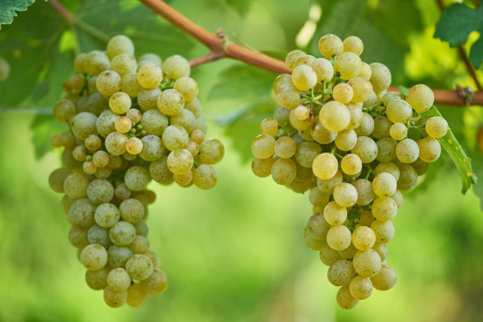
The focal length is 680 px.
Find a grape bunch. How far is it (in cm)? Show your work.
Pixel: (348, 158)
Edges: (334, 36), (363, 299)
Size in the image = √((363 - 334)² + (299 - 36)²) = 265 px
Actual size ≈ 14.1 cm
Depth = focal length · actual size / size in the image = 680 · 14.1 / 265 = 36.2 cm
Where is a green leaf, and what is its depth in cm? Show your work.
Pixel: (456, 153)
Edges: (431, 107), (471, 183)
Size in the image = √((471 - 431)² + (183 - 107)²) = 86 px
Actual size ≈ 4.8 cm
Depth = focal length · actual size / size in the image = 680 · 4.8 / 86 = 38.0 cm
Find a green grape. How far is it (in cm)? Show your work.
Pixel: (334, 116)
Edges: (322, 106), (346, 126)
Size in the image = √((346 - 322)² + (126 - 106)²) = 31 px
Actual size ≈ 1.5 cm
Depth = focal length · actual size / size in the image = 680 · 1.5 / 31 = 32.9 cm
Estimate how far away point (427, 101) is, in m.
0.362
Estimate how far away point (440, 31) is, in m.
0.473
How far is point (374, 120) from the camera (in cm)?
37.1
